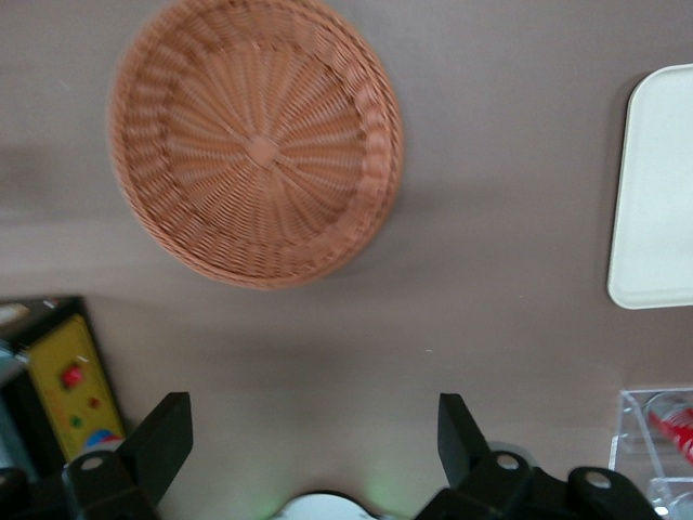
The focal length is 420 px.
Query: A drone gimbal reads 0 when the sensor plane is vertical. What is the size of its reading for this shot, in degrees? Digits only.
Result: 70
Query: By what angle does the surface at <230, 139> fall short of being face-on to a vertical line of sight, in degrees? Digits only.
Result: 2
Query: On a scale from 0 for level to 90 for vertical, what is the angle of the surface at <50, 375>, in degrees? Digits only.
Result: 89
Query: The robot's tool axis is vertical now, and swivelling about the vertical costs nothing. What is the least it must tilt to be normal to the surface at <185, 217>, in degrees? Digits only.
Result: 54
